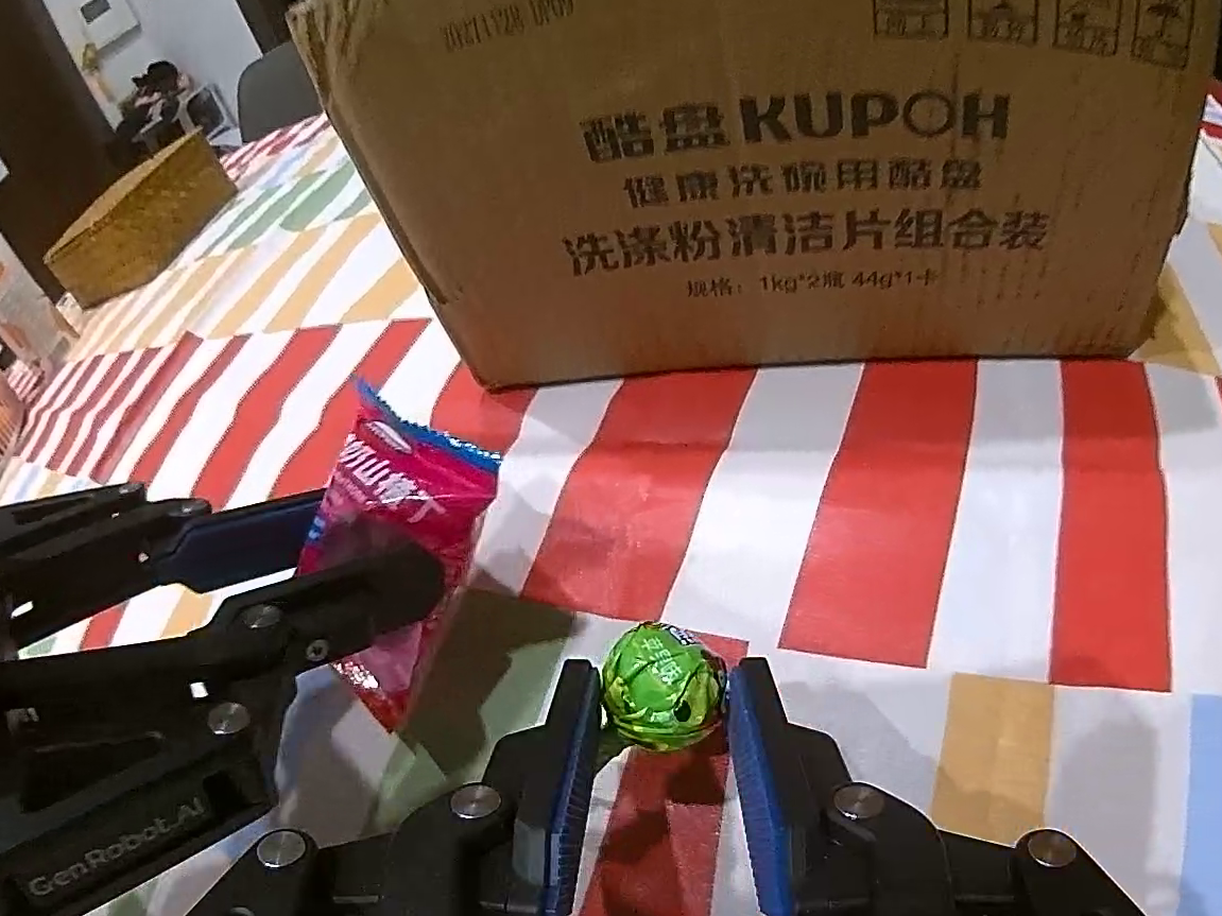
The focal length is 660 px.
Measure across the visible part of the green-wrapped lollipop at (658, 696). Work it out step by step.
True span ≈ 2.3 cm
Endpoints: (644, 745), (679, 629)
Span in pixels = √((679 − 644)² + (745 − 629)²) = 121 px
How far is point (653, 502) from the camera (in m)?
0.188
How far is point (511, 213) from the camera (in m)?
0.161
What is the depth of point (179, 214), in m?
0.478
